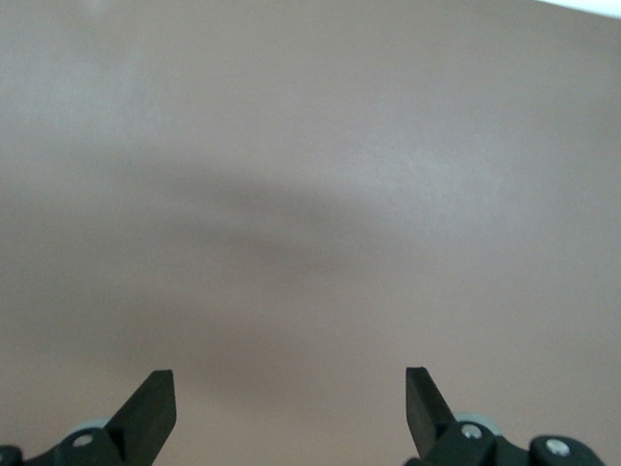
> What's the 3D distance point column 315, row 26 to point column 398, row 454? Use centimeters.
Best guess: 62.3 centimeters.
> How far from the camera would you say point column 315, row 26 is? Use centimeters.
Somewhere near 52.5 centimeters.
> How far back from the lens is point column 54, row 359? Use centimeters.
It's roughly 62.9 centimeters from the lens.
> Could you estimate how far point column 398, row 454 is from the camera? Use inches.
About 22.9 inches.
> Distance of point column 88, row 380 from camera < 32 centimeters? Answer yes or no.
No
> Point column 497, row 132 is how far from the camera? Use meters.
That's 0.514 meters.
